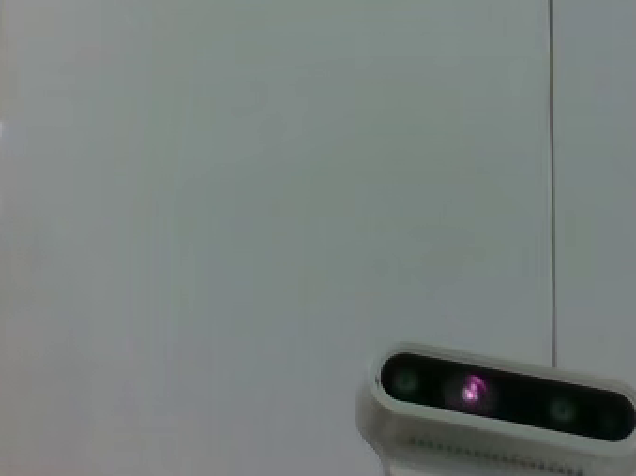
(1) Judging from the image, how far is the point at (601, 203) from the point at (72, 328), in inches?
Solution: 14.3
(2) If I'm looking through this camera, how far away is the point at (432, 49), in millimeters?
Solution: 767
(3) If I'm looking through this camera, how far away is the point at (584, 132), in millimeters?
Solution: 753
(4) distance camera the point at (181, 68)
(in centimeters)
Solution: 78.3
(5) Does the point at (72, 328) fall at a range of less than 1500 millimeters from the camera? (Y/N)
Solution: Y
